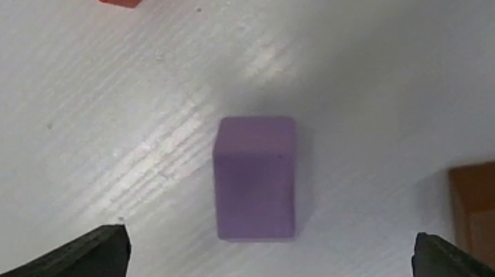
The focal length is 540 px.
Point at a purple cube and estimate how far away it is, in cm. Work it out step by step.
Pixel: (256, 146)
Edge pixels: (255, 116), (255, 239)
Span in the image = 239 - 116 = 123 px
Actual span ≈ 4.9 cm
Depth = focal length · actual span / span in the image = 540 · 4.9 / 123 = 21.5 cm
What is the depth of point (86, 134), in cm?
22.1
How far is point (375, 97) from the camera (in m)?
0.211
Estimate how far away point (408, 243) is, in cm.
22.5
